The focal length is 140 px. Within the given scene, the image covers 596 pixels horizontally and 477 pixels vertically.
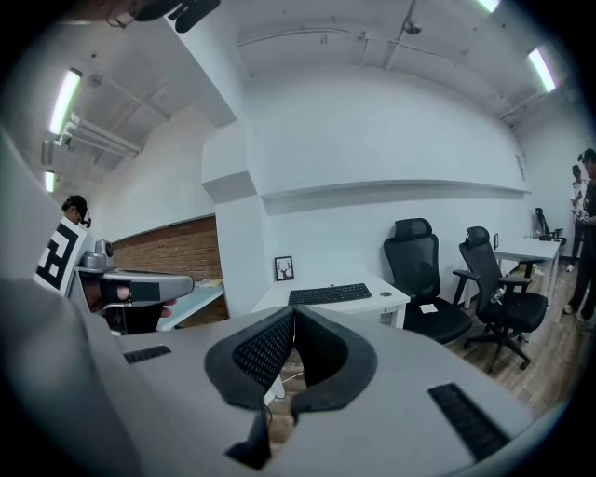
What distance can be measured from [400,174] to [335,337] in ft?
4.350

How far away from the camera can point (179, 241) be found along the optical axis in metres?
1.324

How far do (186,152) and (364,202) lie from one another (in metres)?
1.869

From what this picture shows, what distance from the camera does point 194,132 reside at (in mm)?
1151

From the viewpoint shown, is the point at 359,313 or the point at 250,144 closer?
the point at 359,313

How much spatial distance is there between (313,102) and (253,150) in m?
0.739

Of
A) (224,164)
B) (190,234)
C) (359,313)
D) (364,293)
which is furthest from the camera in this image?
(190,234)

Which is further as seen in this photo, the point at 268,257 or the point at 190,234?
the point at 190,234

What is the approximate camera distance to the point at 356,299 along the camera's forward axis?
25.49 inches

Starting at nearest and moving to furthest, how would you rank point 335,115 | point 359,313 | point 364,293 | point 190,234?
point 359,313, point 364,293, point 335,115, point 190,234

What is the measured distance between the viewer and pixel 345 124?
3.265 ft

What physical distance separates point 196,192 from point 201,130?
721mm

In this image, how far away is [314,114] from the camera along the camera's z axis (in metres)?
1.023

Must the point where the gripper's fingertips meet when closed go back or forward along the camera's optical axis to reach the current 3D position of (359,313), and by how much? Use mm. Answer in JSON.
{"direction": "forward", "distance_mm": 466}

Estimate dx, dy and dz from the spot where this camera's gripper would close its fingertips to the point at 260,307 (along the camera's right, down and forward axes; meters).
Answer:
(-0.187, 0.340, 0.578)

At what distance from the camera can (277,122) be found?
1.054 meters

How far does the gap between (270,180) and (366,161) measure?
0.776 meters

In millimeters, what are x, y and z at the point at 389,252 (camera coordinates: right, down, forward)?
(759, 156, 1023)

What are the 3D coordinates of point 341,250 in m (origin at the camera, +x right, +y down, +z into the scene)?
(0.374, 0.136, 1.148)

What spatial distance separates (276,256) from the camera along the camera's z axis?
120.1 cm

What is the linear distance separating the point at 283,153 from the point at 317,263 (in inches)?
37.39

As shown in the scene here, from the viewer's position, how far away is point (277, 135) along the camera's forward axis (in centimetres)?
105.2

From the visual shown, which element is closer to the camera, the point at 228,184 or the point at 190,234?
the point at 228,184

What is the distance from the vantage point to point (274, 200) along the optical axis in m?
1.211

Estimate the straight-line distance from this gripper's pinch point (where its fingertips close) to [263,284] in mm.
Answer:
999

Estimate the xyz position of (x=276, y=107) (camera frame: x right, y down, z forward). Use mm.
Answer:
(-195, -1193, 1056)

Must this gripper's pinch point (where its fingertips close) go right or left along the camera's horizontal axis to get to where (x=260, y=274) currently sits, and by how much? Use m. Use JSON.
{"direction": "left", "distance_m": 0.268}
